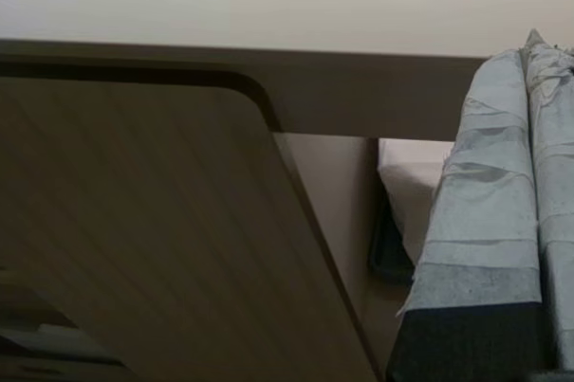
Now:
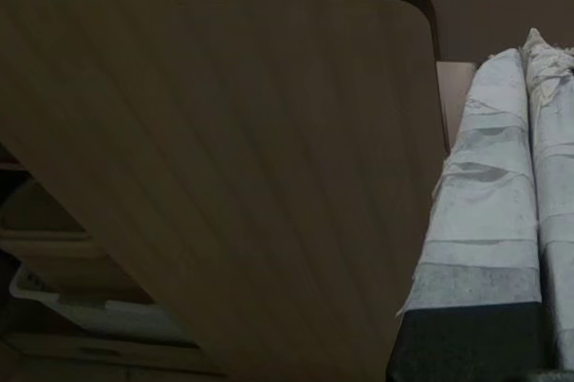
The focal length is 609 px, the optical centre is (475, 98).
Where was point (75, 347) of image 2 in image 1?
[16, 366]
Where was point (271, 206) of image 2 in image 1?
[164, 247]
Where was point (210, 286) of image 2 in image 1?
[126, 314]
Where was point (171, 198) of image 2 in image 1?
[74, 240]
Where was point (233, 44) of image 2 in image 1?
[100, 118]
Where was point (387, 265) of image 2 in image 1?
[279, 298]
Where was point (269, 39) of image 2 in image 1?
[129, 115]
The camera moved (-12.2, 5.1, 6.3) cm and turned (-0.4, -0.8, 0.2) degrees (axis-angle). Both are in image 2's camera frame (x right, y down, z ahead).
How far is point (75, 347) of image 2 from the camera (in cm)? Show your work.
Match in image 1: (16, 366)
Lens distortion: too large to triangulate
Depth by eye ≈ 102.1 cm
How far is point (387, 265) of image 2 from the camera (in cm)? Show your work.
Match in image 1: (279, 298)
Lens distortion: small
Corrected for the turn = (279, 298) rotated by (0.4, 0.8, -0.2) degrees = (289, 293)
Disparity in x = 289 − 387 = -98 px
Pixels from centre = 289 − 475 = -186 px
Depth = (focal length × move right − pixels from centre × move ahead) ÷ disparity = (609 × (-12.2) − (-186) × 6.3) ÷ (-98) = (-7429.8 − (-1171.8)) ÷ (-98) = -6258 ÷ (-98) = 63.9 cm
